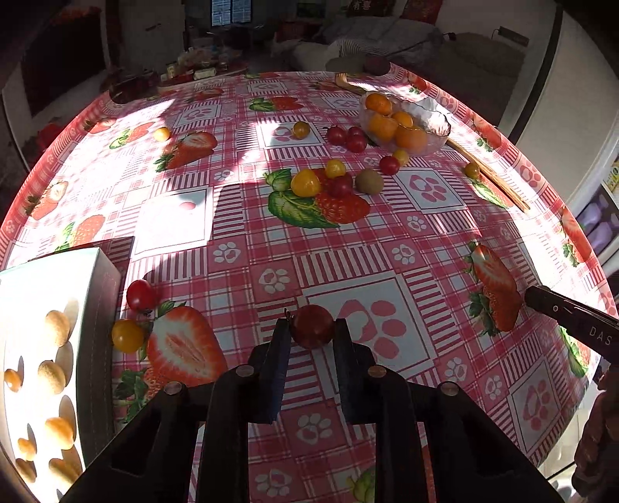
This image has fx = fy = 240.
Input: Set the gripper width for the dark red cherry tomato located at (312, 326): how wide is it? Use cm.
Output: 2.1cm
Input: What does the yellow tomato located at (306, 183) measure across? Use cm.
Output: 2.3cm
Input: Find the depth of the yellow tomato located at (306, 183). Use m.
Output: 0.184m
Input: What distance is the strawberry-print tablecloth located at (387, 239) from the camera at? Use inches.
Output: 7.1in
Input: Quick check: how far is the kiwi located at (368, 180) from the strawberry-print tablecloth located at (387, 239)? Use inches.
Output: 2.2in
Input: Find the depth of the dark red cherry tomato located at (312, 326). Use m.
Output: 0.113m
